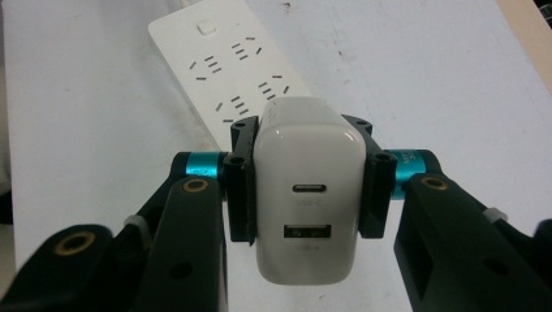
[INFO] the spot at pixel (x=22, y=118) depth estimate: 22.8 centimeters
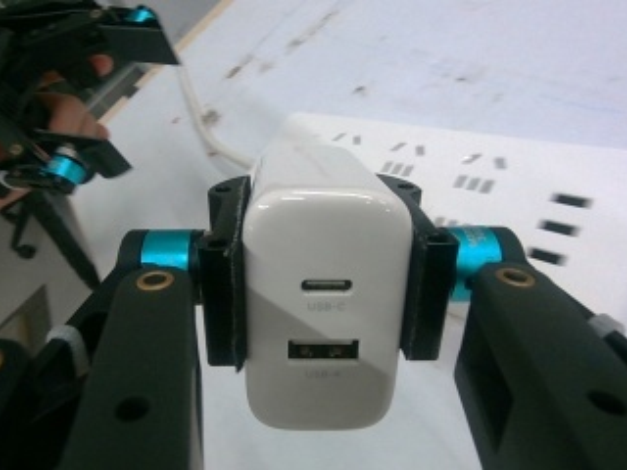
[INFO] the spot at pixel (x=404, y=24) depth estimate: 35.2 centimeters
